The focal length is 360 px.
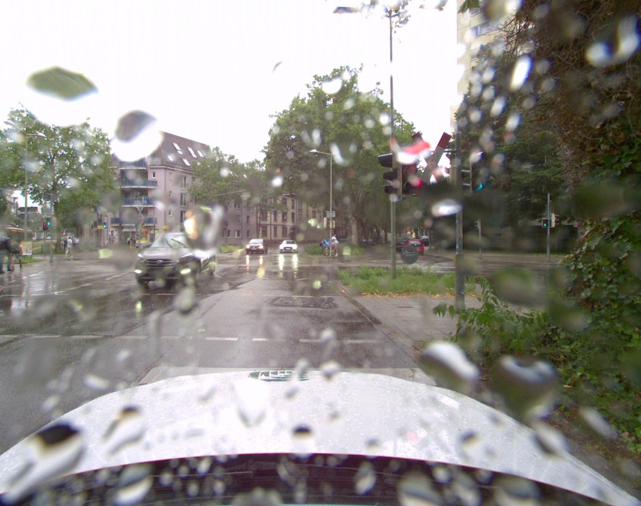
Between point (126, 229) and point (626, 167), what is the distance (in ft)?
176

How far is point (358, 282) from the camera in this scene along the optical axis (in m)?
10.7

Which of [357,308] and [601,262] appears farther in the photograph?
[601,262]

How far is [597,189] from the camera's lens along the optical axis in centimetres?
2764

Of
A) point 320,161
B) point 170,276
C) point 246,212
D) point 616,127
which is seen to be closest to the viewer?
point 170,276

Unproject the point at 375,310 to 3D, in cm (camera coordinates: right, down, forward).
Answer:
(105, 112, 752)

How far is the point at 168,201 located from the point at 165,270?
4564 centimetres

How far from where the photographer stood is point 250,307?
7.51 meters

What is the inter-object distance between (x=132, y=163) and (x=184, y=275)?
153 feet

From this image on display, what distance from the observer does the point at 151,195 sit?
50.2m

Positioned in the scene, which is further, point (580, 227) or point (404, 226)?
point (580, 227)

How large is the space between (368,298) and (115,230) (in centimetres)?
5196

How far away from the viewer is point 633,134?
2715 centimetres

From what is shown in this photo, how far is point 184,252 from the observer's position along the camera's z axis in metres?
10.5

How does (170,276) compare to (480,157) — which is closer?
(480,157)

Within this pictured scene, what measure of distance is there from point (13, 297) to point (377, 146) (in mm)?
17961

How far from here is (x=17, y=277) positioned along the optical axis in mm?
15594

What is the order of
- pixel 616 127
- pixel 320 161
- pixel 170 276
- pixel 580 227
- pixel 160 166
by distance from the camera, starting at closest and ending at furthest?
pixel 170 276, pixel 616 127, pixel 320 161, pixel 580 227, pixel 160 166

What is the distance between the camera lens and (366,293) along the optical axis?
959cm

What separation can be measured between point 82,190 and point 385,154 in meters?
34.0

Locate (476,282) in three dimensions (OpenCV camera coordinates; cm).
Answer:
(404, 74, 1028)

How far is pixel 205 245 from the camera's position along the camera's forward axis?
11784 mm

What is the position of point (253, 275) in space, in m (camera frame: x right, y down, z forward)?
(-2.56, 0.81, 13.27)
